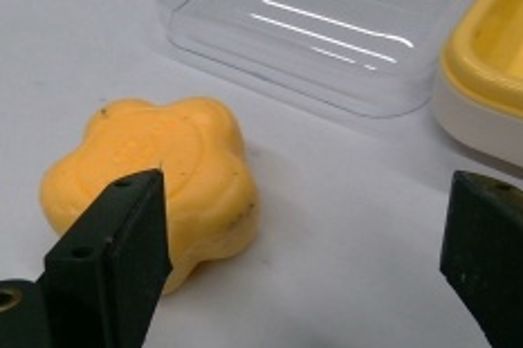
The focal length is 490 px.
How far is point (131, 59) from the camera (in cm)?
22.3
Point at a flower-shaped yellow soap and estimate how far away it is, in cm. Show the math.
Position in the image: (180, 138)
Edges: (84, 136), (255, 232)
Size in pixels = √((255 - 84)² + (232 - 136)²) = 196 px
Actual size ≈ 5.9 cm
Depth = focal length · actual size / size in pixels = 490 · 5.9 / 196 = 14.8 cm
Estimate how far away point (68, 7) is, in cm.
25.3
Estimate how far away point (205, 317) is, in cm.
14.5
